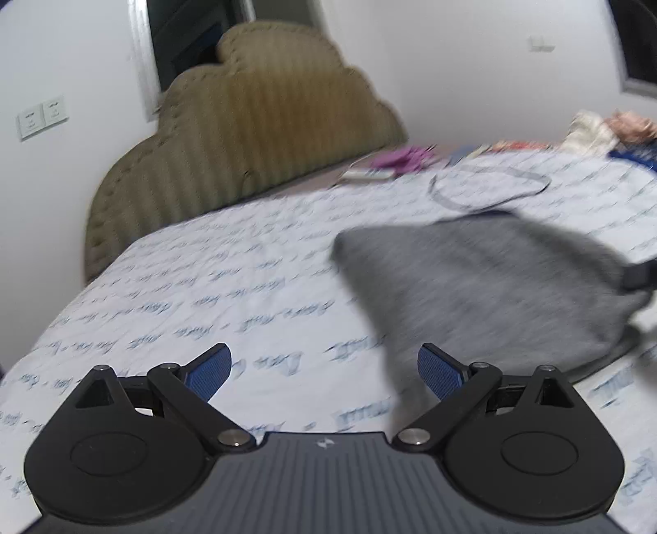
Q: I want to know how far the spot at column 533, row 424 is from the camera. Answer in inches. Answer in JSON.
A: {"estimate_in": 2.1}
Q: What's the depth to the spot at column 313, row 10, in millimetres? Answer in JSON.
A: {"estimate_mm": 1260}
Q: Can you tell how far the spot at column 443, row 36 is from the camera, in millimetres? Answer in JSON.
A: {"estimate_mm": 1527}
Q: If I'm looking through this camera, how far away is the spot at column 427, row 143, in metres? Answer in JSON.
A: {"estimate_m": 2.008}
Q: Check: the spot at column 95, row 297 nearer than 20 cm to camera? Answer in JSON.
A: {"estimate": false}
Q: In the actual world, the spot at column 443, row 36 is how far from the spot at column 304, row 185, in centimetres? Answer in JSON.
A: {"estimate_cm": 157.9}
